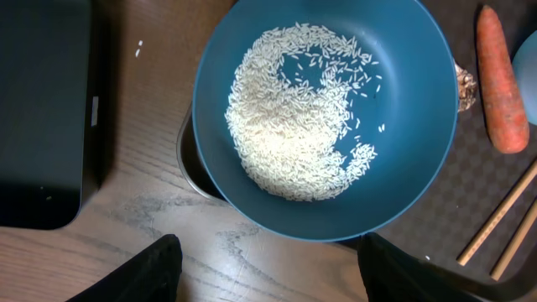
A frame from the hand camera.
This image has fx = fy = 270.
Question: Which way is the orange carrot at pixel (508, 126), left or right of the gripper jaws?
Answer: right

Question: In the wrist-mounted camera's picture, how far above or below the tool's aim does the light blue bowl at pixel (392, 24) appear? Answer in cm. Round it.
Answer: 7 up

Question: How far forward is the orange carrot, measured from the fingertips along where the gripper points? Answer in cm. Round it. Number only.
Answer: 16

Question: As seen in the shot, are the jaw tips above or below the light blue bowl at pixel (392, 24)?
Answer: below

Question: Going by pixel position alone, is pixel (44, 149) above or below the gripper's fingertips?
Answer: above

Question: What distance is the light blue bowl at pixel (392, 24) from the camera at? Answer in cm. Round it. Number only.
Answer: 21

